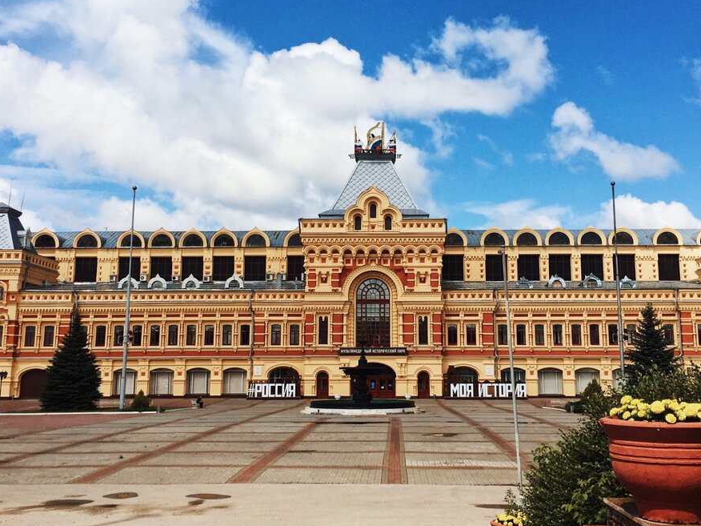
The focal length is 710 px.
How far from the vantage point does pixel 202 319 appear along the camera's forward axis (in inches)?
2405

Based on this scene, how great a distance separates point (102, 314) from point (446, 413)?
1302 inches

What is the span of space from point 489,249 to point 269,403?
2613cm

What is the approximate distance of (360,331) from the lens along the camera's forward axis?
59206 millimetres

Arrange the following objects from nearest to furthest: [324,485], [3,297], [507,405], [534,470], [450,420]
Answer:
[534,470] → [324,485] → [450,420] → [507,405] → [3,297]

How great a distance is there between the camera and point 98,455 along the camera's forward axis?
24.8 meters

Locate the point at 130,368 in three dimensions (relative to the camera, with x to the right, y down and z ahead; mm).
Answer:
(-18384, 8818, 60482)

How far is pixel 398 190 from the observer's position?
63.3m

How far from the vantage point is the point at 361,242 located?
59.0m

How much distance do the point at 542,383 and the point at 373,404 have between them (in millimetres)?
20242

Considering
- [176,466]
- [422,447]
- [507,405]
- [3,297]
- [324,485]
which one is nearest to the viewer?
[324,485]

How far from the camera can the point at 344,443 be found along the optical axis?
28.5 metres

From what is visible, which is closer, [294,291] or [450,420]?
[450,420]

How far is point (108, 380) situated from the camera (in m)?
60.7

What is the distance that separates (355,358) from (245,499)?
135ft

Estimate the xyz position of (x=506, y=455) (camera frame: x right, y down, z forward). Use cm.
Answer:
(530, 652, 2425)

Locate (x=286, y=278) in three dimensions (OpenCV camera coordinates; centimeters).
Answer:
(-603, 143, 6776)

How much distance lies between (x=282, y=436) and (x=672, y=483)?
1009 inches

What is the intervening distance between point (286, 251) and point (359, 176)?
10.3 meters

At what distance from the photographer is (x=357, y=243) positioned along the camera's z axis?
59.0 metres

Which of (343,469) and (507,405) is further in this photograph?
(507,405)

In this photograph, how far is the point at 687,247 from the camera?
65.0 meters

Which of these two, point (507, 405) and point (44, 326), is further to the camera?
point (44, 326)
